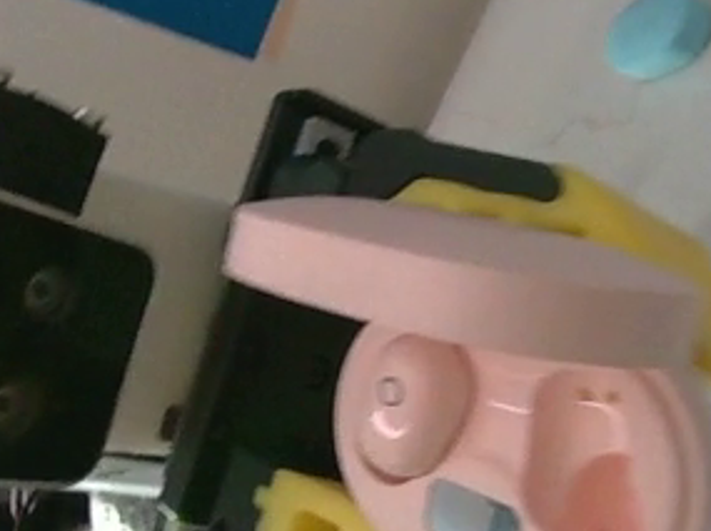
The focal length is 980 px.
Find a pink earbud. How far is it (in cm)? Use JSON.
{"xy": [422, 380], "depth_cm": 13.0}
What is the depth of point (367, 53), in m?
0.749
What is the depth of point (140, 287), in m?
0.158
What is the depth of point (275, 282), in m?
0.108
